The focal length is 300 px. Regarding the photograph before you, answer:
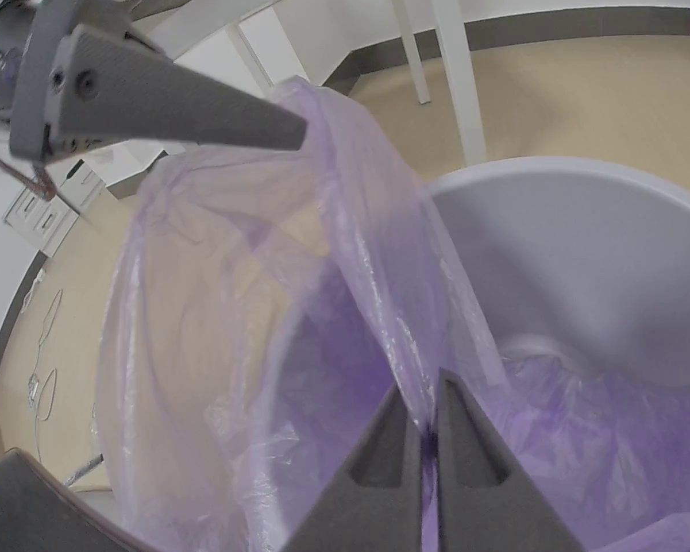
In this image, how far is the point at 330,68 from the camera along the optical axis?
2.438 ft

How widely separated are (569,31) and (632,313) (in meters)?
0.92

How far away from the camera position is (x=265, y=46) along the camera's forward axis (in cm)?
57.3

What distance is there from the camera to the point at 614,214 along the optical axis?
0.343 ft

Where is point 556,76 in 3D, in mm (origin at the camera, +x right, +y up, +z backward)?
(468, 452, -463)

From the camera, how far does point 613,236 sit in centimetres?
11.2

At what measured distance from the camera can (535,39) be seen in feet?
1.83

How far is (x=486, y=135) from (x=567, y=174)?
0.45 meters

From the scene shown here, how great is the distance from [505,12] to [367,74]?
1.597 ft

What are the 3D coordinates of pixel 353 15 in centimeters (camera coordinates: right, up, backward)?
(-2.0, 77.4, -69.9)

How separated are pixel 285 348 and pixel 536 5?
3.203 ft

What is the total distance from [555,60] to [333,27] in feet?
2.16

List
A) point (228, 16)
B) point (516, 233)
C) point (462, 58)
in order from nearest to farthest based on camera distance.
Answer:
1. point (516, 233)
2. point (228, 16)
3. point (462, 58)

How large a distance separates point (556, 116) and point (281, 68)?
0.68 metres

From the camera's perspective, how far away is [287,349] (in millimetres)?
125

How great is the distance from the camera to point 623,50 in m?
0.40

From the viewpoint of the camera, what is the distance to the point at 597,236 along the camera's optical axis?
120 millimetres

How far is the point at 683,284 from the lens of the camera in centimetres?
8.5

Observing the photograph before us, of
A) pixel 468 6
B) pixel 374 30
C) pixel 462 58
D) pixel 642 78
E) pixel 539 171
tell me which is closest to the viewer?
pixel 539 171

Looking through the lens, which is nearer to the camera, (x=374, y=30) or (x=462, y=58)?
(x=462, y=58)

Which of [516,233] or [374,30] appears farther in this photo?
[374,30]

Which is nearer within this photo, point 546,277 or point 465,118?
point 546,277

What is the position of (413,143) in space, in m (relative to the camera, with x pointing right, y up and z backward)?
(0.133, 0.267, -0.553)
